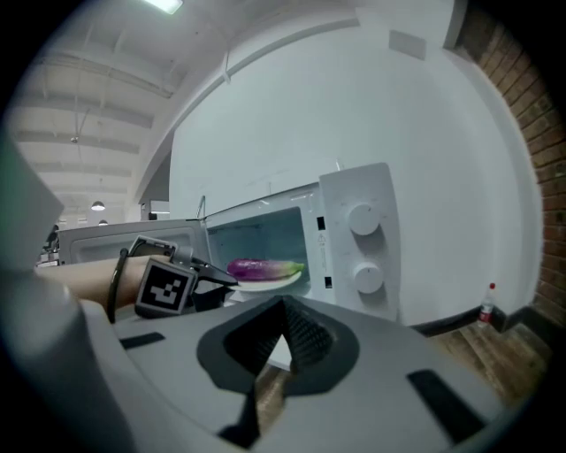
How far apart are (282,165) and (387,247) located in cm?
58.2

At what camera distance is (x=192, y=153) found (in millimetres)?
988

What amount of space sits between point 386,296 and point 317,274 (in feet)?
0.372

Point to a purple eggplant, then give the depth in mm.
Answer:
(261, 266), 281 mm

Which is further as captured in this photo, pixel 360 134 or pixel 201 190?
pixel 201 190

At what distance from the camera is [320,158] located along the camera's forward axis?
1.727 ft

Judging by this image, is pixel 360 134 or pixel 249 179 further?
pixel 249 179

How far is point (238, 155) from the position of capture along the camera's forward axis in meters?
0.734

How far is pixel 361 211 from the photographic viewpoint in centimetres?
14.5

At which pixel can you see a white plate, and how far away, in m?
[272,284], 0.261 m

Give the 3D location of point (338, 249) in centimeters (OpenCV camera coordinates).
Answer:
(7.5, 3.0, 17.6)

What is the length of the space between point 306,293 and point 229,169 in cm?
81.0

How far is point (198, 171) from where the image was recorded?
3.056 feet

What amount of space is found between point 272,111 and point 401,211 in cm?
81.5

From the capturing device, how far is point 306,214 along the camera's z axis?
219mm

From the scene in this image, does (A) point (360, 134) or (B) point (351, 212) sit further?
(A) point (360, 134)

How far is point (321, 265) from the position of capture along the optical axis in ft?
0.701

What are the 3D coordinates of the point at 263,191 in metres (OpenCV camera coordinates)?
(-0.101, -0.180, 0.655)

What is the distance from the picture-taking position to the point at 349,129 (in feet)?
1.517
